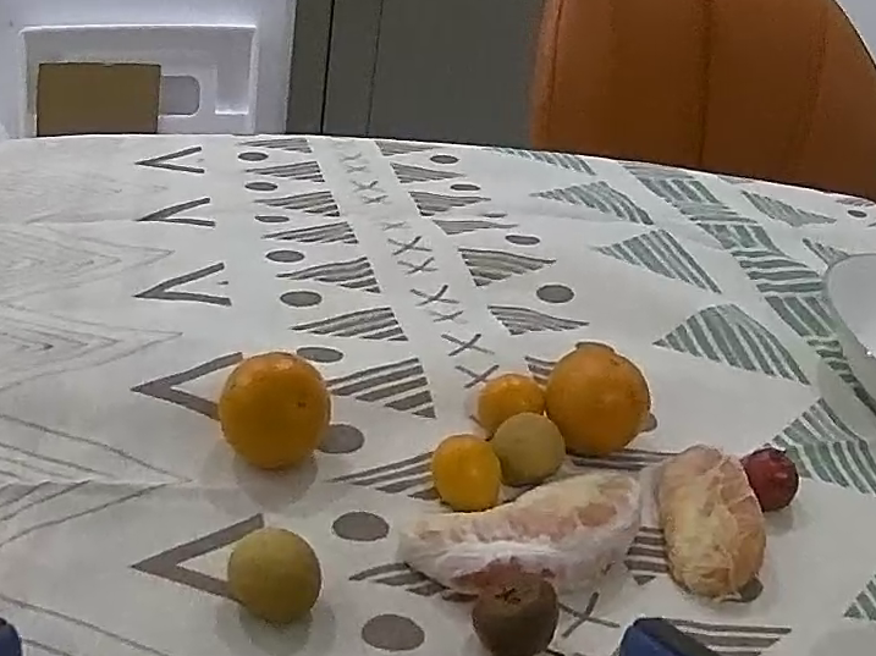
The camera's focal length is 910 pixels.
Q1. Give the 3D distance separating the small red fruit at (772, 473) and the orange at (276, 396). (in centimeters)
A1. 19.0 centimetres

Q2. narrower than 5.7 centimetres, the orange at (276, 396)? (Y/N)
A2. Y

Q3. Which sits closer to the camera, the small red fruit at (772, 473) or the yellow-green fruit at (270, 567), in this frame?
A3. the yellow-green fruit

